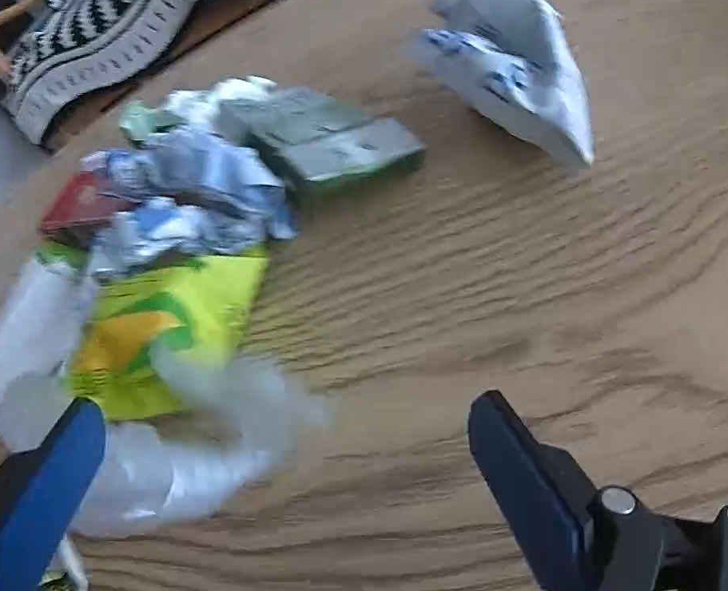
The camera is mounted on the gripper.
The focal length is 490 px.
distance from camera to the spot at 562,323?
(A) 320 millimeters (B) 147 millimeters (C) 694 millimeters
B
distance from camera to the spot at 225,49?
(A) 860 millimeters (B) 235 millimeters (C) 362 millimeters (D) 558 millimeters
C
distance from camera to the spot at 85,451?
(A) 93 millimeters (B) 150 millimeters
A
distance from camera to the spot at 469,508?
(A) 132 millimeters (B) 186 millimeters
A
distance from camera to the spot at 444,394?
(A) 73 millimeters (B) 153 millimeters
B
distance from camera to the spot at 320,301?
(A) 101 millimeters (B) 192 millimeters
B
